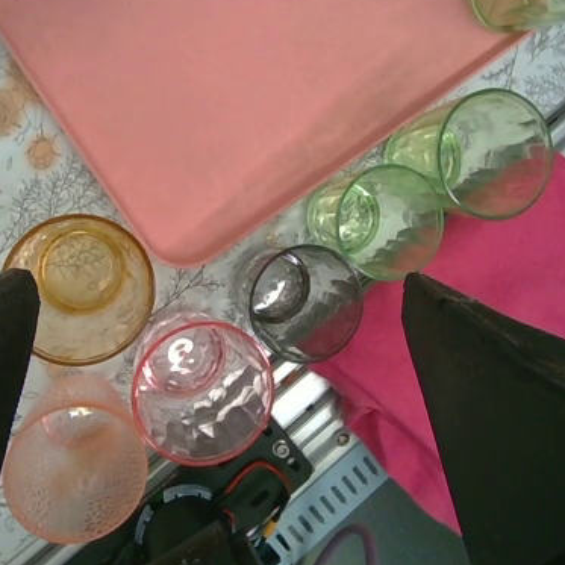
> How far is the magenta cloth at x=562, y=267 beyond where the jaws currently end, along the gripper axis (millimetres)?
172 mm
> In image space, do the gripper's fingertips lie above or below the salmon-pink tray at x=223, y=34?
below
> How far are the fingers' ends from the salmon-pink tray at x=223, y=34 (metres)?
0.309 m
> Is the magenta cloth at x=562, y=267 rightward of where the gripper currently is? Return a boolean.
true
